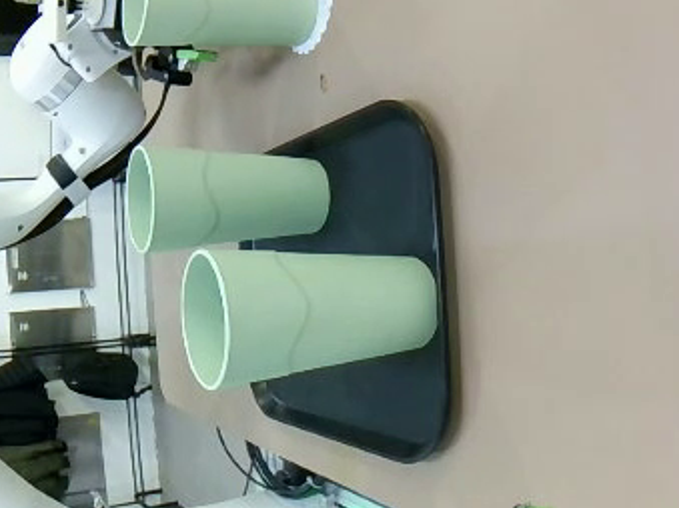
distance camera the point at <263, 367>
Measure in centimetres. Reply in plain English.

The point at <263, 367> has a depth from the camera of 42.3 centimetres.

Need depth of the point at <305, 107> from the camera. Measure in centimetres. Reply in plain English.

Along the camera's viewing axis, the point at <305, 107> is 65.4 centimetres out.

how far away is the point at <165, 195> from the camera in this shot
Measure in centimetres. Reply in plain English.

The camera is separated from the point at <165, 195> by 52.5 centimetres.

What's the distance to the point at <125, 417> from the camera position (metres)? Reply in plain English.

The point at <125, 417> is at a depth of 4.054 metres.

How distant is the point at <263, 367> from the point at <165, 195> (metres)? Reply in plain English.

The point at <165, 195> and the point at <263, 367> are 0.173 metres apart.

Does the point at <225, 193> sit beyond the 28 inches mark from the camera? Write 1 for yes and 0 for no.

0

